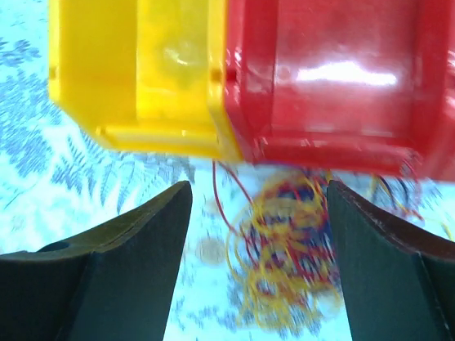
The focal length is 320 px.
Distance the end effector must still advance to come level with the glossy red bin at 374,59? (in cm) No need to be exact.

Along the tool axis, the glossy red bin at 374,59 sits beyond the tool tip by 11 cm.

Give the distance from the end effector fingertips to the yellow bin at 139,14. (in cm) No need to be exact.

The straight-line distance between the gripper tips and the yellow bin at 139,14 is 20 cm.

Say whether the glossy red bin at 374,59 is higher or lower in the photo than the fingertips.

In the photo, the glossy red bin at 374,59 appears higher than the fingertips.

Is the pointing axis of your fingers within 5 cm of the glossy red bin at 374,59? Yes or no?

No

